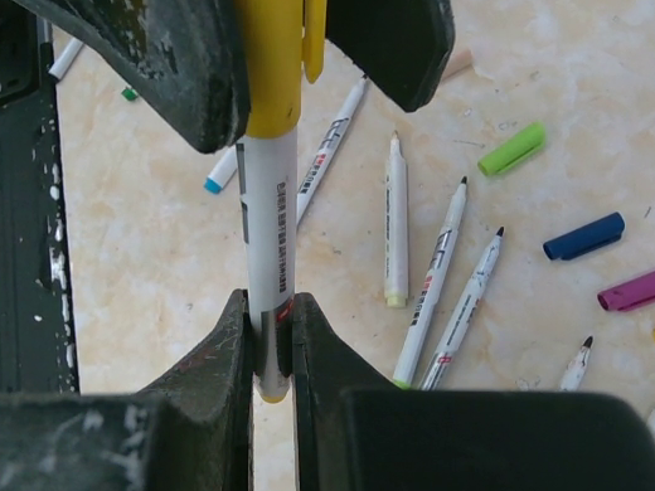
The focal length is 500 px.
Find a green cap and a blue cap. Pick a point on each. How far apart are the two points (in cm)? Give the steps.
Green cap: pixel (529, 139), depth ≈ 28.9 cm
Blue cap: pixel (605, 231), depth ≈ 26.5 cm
Offset in the image plane ≈ 6.2 cm
Depth offset = 28.9 − 26.5 = 2.4 cm
Straight-line distance = √(offset in the image plane² + depth offset²) = √(6.2² + 2.4²) = 6.6 cm
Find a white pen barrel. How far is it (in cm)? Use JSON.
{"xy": [59, 67], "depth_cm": 40.3}
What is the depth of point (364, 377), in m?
0.085
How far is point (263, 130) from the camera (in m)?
0.076
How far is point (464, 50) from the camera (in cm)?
32.1
